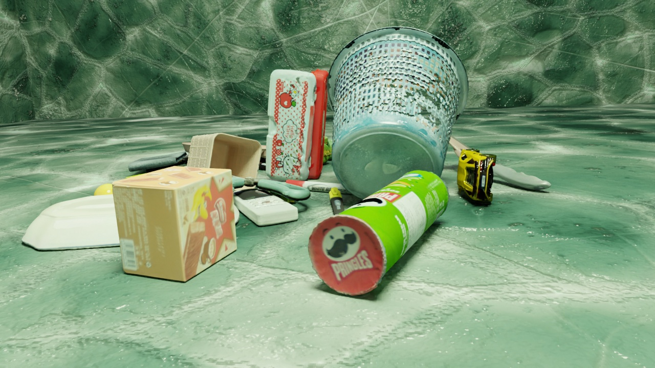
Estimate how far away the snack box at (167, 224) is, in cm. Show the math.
Edges: (116, 224), (235, 224)
Physical size ≈ 12.2 cm
Apparent size = 235 − 116 = 119 px
Focal length ≈ 470 px
Distance from the camera = focal length × physical size ÷ apparent size = 470 × 12.2 ÷ 119 = 48.2 cm
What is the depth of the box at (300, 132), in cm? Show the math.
Edges: (298, 70), (292, 179)
Physical size ≈ 20.2 cm
Apparent size = √((298 − 292)² + (179 − 70)²) = 109 px
Distance from the camera = focal length × physical size ÷ apparent size = 470 × 20.2 ÷ 109 = 87.1 cm
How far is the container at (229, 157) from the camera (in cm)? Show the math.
Edges: (188, 147), (259, 162)
Physical size ≈ 12.4 cm
Apparent size = √((259 − 188)² + (162 − 147)²) = 73 px
Distance from the camera = focal length × physical size ÷ apparent size = 470 × 12.4 ÷ 73 = 79.8 cm
